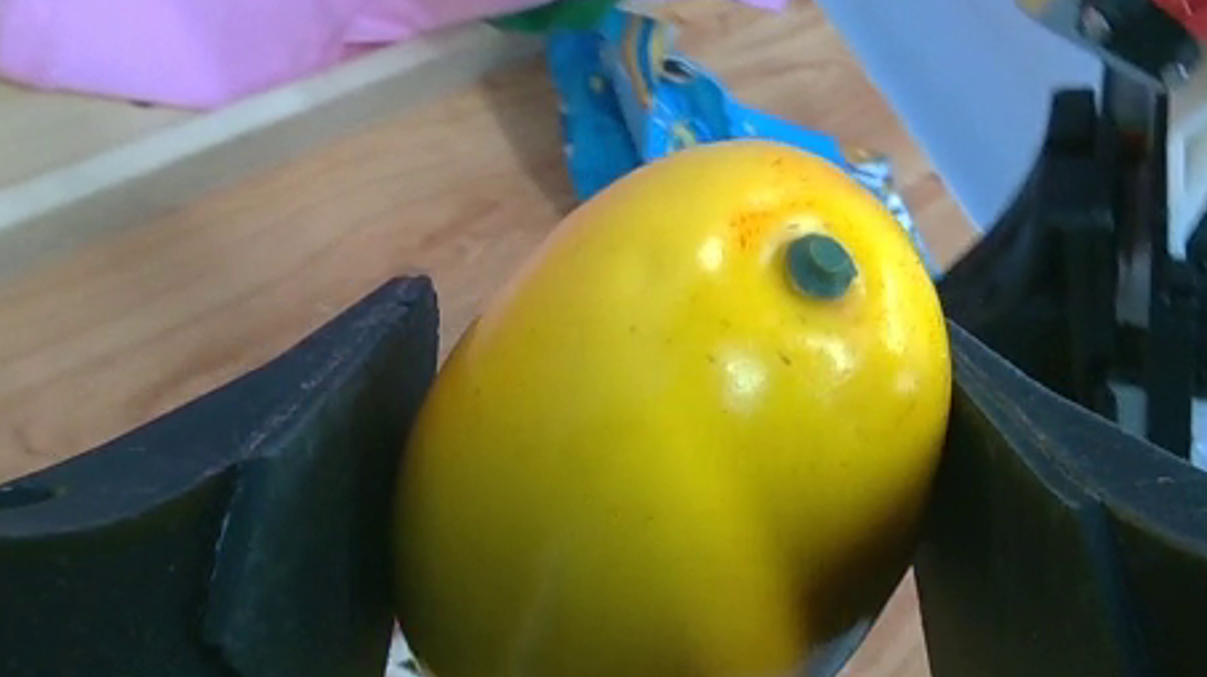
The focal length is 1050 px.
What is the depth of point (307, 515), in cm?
9.5
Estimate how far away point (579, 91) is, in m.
0.622
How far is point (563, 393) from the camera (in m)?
0.098
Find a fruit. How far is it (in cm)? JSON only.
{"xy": [667, 459], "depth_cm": 9.5}
